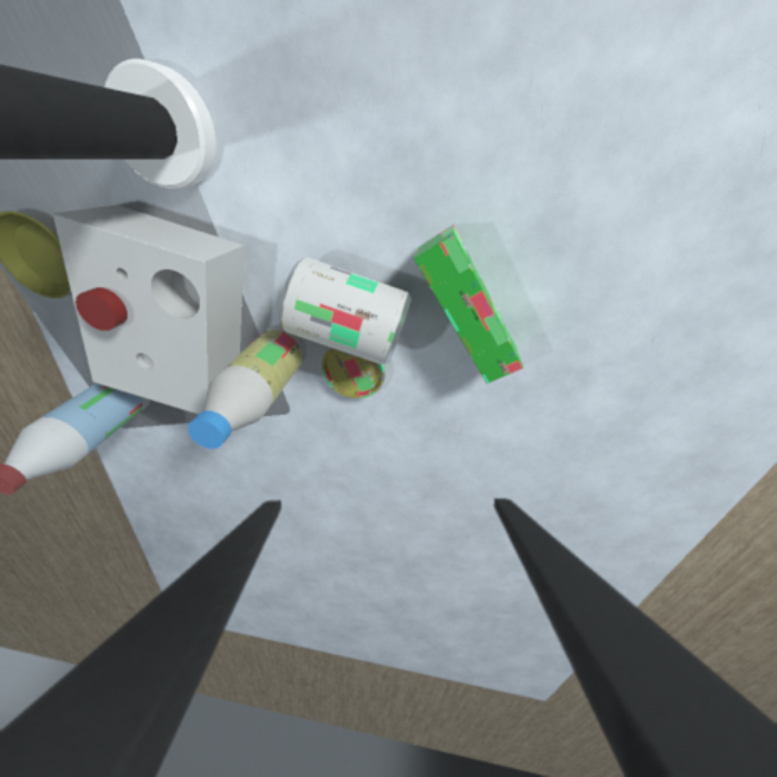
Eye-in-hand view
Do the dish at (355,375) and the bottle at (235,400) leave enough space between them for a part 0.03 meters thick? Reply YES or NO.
NO.
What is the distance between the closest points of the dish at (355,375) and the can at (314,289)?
0.01 meters.
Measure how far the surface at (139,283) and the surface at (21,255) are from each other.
0.21 meters.
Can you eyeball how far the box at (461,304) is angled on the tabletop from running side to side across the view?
57 deg.
